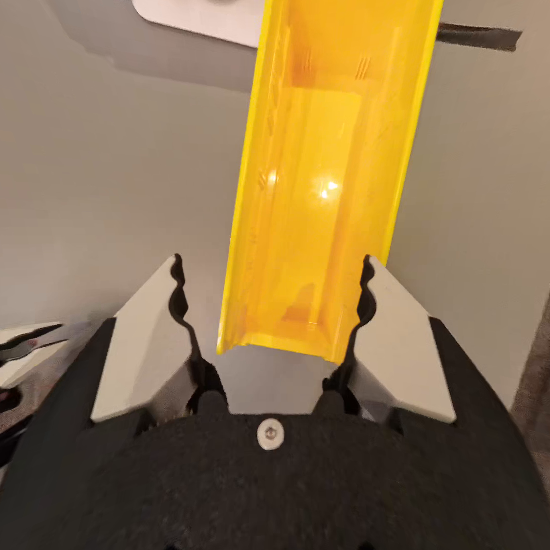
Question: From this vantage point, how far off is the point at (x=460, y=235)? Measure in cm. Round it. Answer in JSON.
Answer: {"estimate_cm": 32}

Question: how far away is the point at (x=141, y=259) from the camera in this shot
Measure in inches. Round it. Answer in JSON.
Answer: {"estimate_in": 14}

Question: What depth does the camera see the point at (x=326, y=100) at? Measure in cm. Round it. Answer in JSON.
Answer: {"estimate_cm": 24}

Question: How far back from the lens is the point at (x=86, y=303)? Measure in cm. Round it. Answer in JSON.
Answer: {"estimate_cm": 36}

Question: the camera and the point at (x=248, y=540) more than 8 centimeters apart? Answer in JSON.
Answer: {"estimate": false}

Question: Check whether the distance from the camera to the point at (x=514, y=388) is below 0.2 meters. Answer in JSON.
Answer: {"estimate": false}

